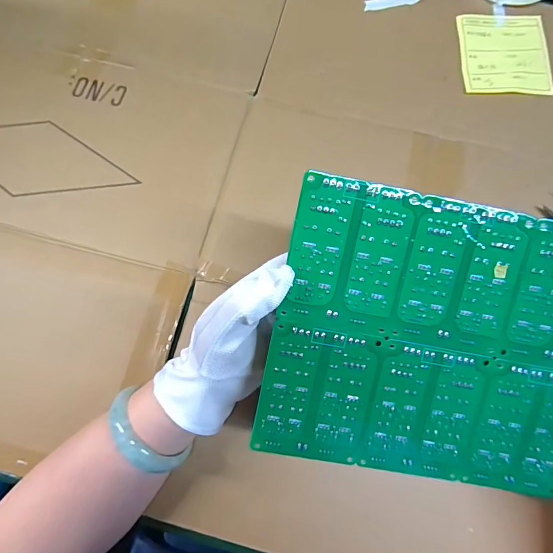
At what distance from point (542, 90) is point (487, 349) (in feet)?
1.08

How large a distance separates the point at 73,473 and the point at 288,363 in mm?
171

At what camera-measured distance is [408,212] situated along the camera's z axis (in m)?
0.21

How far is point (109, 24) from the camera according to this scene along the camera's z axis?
16.54 inches

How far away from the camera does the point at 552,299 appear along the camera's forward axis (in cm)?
22.2

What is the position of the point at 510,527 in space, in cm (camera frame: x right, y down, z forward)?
(18.8, 20.1, 29.3)

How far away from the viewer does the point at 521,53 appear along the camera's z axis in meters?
0.40

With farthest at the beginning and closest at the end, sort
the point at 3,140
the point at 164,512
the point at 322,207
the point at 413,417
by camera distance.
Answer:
the point at 3,140
the point at 164,512
the point at 413,417
the point at 322,207

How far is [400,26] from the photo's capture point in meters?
0.42

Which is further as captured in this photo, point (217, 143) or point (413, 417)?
point (217, 143)

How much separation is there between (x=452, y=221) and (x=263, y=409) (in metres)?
0.16

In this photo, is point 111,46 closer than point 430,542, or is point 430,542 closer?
point 430,542

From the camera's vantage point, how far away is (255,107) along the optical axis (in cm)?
39.5

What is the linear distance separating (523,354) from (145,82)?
1.417 feet

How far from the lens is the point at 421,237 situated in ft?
0.71

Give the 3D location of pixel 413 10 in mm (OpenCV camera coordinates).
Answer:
(157, -304, 418)

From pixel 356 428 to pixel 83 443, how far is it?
7.52 inches

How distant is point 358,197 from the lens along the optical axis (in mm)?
210

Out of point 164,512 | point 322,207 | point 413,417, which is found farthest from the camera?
point 164,512

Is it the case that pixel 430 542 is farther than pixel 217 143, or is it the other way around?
pixel 217 143

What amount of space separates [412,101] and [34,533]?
496mm

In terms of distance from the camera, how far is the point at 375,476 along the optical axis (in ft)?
1.08

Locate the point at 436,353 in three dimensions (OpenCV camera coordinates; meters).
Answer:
(0.099, 0.048, 0.227)
